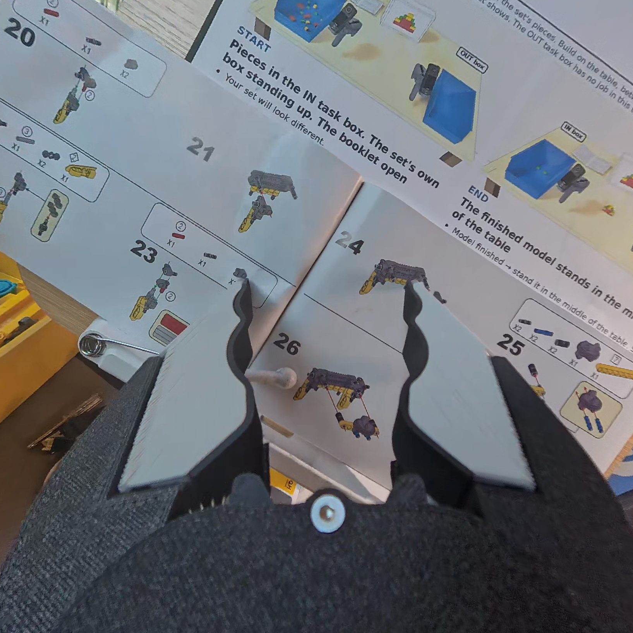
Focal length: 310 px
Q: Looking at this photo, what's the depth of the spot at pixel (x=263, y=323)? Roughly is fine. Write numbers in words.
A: One hundred fifty-three millimetres
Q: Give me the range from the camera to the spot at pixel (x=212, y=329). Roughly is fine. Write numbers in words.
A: One hundred two millimetres
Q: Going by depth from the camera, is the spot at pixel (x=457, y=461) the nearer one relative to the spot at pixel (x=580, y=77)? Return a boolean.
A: True
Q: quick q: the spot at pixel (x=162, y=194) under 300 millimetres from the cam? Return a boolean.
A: True
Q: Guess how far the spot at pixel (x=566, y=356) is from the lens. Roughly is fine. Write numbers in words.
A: One hundred fifty-two millimetres
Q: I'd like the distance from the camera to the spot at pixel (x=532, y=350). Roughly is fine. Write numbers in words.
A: One hundred fifty-two millimetres
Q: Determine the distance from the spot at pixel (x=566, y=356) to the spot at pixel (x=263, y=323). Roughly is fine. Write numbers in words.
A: One hundred fifty-three millimetres
